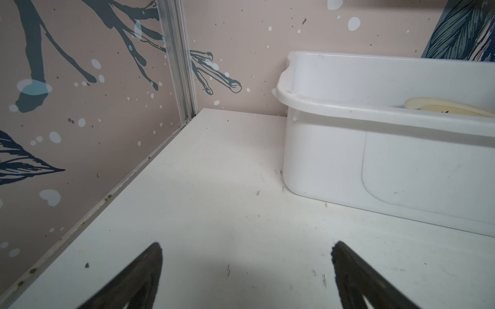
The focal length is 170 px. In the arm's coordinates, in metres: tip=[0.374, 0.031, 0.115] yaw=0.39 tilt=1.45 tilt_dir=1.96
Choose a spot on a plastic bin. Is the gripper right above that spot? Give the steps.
Plastic bin: pixel (373, 156)
Where the gripper would land: below the picture
Gap right in the picture ≈ 0.125 m
Gap up in the picture ≈ 0.087 m
Picture right, in the arm's axes = (cos(yaw), sin(yaw)) = (cos(0.39), sin(0.39)) = (0.925, 0.380)
Picture up, in the arm's axes = (-sin(yaw), cos(yaw)) = (-0.380, 0.925)
Move = gap right × picture right + gap up × picture up = 0.125 × (0.925, 0.380) + 0.087 × (-0.380, 0.925) = (0.083, 0.128) m
Target = tip + move = (0.374, 0.031) + (0.083, 0.128) = (0.457, 0.159) m
Length of the move = √(0.083² + 0.128²) = 0.153 m
Lined up (within 0.02 m)? 0.153 ≥ 0.02, so no
